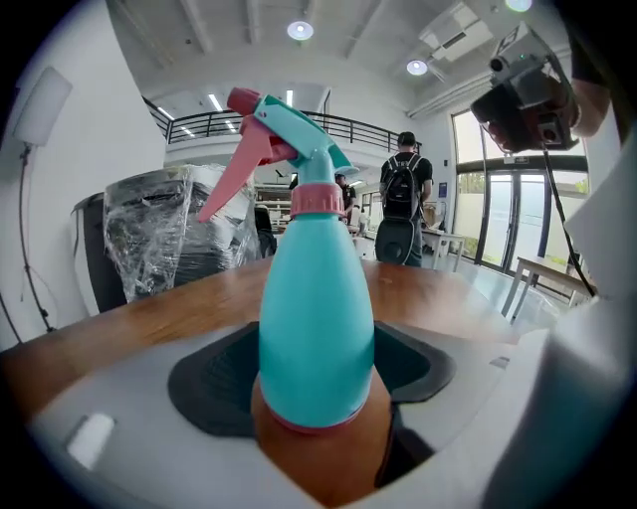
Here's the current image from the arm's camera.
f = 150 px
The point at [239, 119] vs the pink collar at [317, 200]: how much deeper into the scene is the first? 273.7 cm
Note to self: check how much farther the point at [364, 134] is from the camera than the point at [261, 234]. 204.5 cm
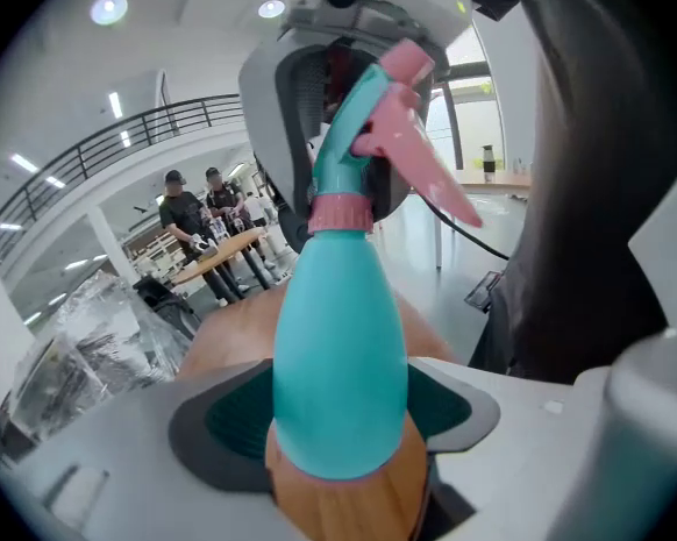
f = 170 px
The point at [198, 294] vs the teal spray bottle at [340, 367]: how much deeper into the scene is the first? 274.3 cm
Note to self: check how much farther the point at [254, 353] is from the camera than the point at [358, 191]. 23.4 cm
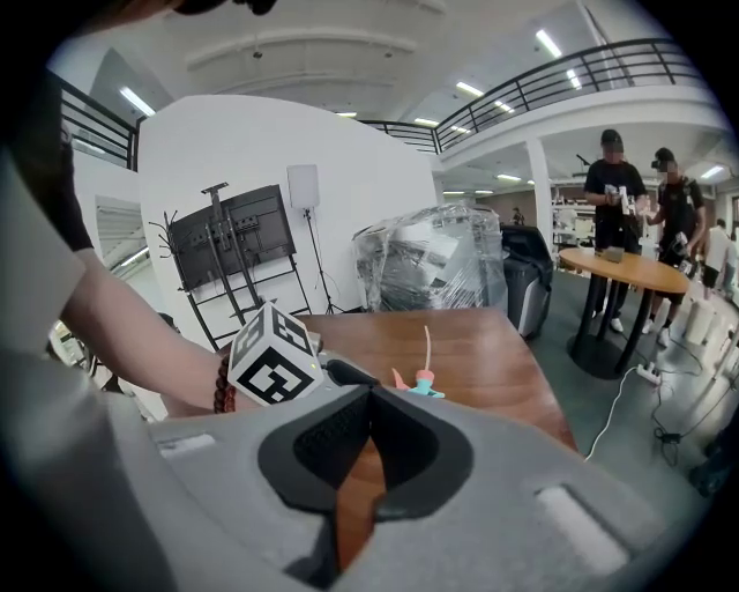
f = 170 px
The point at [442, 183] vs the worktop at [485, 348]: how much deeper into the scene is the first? 385.0 cm
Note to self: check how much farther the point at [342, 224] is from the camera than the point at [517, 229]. 78.3 cm
